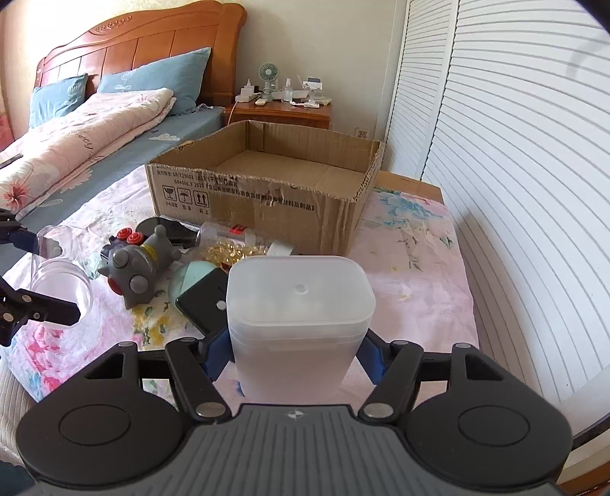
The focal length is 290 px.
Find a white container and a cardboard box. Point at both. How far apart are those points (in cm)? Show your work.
White container: at (299, 316), depth ≈ 9.5 cm
Cardboard box: at (261, 164), depth ≈ 45.2 cm
Difference in the image plane ≈ 19.0 cm
Depth difference = 45.2 - 9.5 = 35.7 cm
Total distance = √(difference in the image plane² + depth difference²) = √(19.0² + 35.7²) = 40.4 cm
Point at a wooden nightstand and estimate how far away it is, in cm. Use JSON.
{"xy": [282, 112], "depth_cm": 110.8}
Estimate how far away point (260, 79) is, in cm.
129.6
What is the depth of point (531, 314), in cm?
29.4
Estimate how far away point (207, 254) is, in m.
0.268
